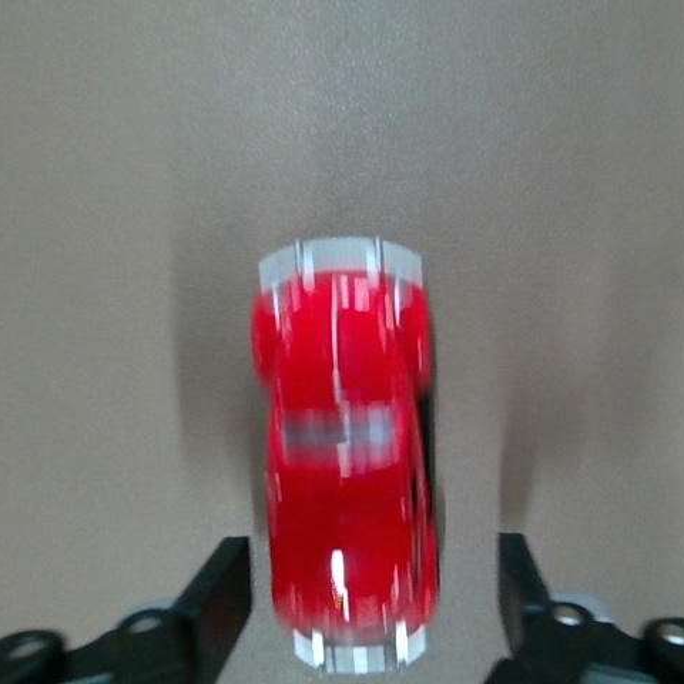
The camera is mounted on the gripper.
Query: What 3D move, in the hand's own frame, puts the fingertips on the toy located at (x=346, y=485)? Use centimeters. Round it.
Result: 0 cm left, 3 cm up, 4 cm back.
